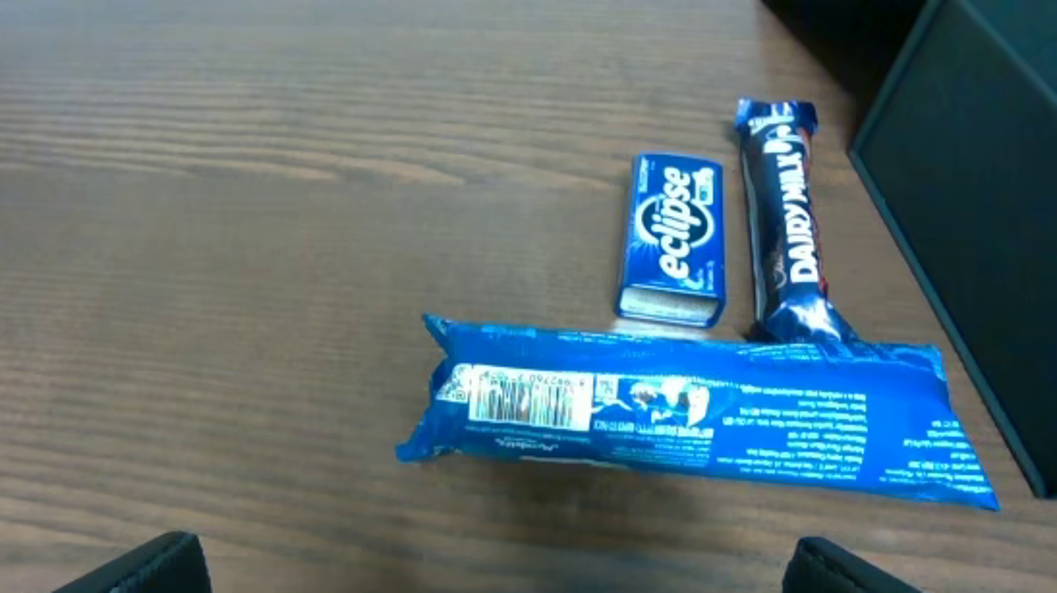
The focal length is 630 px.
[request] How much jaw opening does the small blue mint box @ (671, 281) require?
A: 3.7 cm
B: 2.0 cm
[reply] A: 3.7 cm
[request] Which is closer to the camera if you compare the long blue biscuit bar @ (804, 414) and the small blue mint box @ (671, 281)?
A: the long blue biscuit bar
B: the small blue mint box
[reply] A: the long blue biscuit bar
